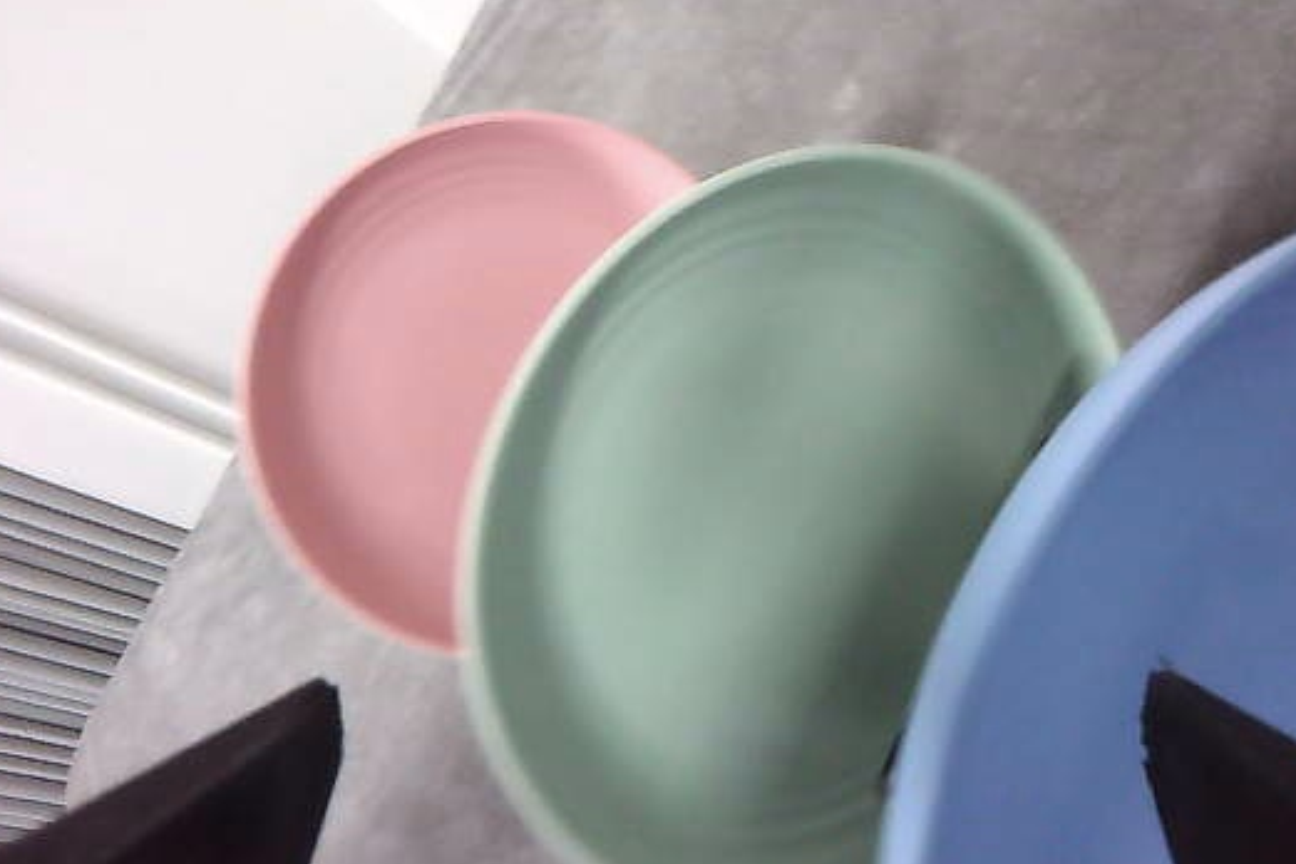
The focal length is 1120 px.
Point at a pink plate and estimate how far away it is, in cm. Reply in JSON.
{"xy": [405, 299], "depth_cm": 40.7}
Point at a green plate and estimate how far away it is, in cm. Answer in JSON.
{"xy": [763, 435], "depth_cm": 29.3}
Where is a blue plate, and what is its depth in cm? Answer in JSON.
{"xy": [1272, 515], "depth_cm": 19.4}
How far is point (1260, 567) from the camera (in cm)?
19.7
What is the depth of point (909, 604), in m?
0.32
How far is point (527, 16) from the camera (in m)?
0.79
